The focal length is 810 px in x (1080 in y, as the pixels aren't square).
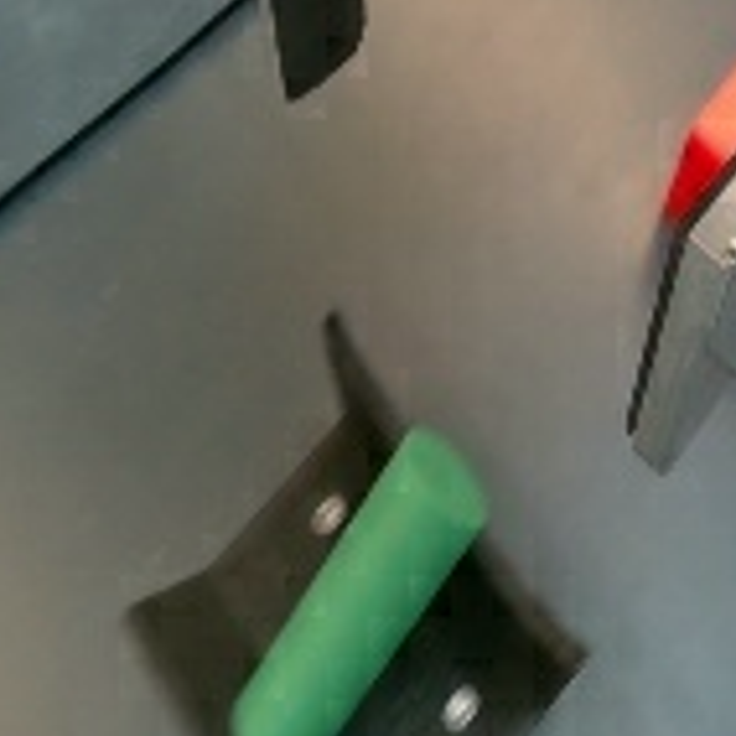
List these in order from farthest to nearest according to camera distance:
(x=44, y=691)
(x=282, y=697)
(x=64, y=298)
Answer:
(x=64, y=298) > (x=44, y=691) > (x=282, y=697)

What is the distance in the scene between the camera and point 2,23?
0.38 meters

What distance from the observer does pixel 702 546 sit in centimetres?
31.7

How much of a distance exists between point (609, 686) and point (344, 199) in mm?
198

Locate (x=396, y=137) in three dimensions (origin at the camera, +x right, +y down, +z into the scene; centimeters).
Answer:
(1.4, -8.3, 38.7)

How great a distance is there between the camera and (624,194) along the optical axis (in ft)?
1.21

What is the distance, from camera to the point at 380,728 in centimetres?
30.1

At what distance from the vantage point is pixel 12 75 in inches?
14.92

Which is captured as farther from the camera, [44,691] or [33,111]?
[33,111]

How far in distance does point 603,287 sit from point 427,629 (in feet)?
0.46

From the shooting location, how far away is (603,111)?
1.258 ft

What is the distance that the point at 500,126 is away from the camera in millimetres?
385

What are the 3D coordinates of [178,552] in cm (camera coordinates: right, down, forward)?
(-7.6, 5.6, 33.6)

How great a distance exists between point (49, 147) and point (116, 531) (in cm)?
14.4

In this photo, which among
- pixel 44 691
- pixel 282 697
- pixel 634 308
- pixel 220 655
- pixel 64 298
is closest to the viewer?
pixel 282 697

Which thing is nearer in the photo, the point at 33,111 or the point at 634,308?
the point at 634,308

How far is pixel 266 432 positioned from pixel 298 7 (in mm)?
208

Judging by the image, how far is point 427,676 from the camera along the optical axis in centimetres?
30.4

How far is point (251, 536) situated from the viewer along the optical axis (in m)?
0.33

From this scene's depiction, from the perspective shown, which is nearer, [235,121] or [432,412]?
[432,412]

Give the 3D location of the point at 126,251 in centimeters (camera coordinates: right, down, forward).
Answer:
(-10.9, -4.0, 38.0)

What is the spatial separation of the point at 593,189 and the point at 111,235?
224mm

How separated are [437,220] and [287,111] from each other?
8.6 cm
